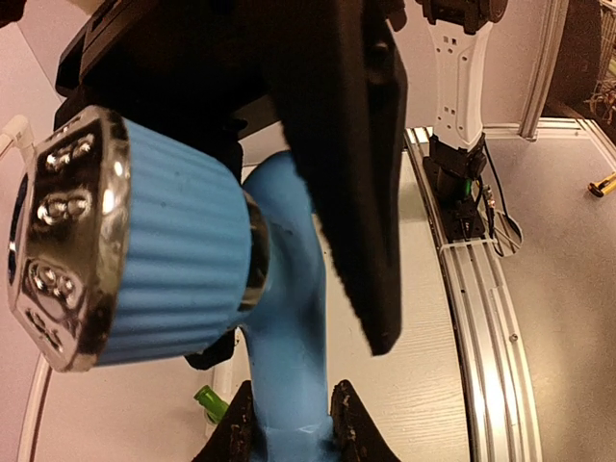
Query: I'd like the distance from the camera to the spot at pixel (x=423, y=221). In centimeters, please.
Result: 54.2 cm
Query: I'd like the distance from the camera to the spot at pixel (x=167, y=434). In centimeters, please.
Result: 38.1 cm
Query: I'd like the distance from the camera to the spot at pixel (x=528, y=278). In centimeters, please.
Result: 42.7 cm
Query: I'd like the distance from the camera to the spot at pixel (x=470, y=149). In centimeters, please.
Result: 40.8 cm
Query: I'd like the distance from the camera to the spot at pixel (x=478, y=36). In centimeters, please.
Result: 26.5 cm
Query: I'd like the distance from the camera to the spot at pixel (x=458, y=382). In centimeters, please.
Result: 36.8 cm
